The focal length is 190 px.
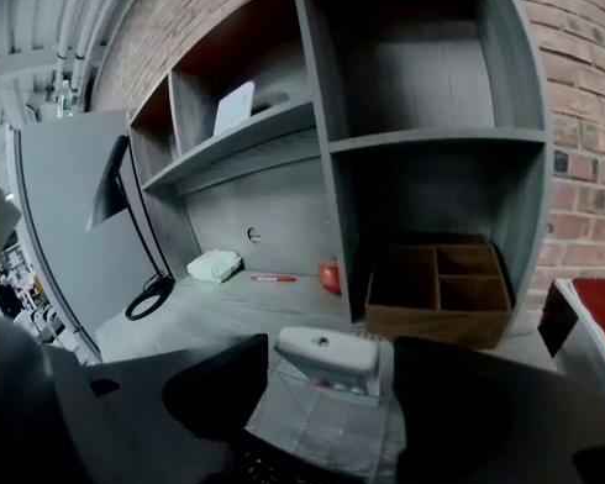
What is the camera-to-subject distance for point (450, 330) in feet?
0.603

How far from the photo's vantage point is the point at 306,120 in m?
0.263

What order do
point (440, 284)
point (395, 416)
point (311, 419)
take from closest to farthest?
point (395, 416) → point (311, 419) → point (440, 284)

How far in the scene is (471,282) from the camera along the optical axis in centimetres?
19.2

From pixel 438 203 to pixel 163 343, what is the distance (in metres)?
0.616

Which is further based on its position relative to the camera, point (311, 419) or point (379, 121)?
point (379, 121)

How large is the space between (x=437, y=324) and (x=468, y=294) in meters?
0.072

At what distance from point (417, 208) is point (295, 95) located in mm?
320

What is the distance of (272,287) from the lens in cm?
46.6

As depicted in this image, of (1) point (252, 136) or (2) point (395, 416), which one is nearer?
(2) point (395, 416)

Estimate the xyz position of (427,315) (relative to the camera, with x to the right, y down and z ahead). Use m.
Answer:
(0.157, 0.093, 0.193)

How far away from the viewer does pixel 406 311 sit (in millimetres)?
205

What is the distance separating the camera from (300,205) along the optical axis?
16.20 inches

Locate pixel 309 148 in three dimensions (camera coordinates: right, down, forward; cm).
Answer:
(1.0, -17.9, 33.7)

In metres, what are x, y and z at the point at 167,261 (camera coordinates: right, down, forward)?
(-0.475, 0.062, 0.586)

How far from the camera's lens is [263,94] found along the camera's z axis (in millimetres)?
347

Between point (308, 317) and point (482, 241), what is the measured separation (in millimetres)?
344

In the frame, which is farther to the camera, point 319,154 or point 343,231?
point 319,154

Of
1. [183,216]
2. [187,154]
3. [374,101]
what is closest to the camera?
[374,101]

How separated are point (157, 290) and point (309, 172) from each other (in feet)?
2.019

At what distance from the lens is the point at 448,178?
24.8 centimetres

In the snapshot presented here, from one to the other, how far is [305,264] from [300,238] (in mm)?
71

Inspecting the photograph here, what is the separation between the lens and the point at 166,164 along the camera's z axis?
566 millimetres
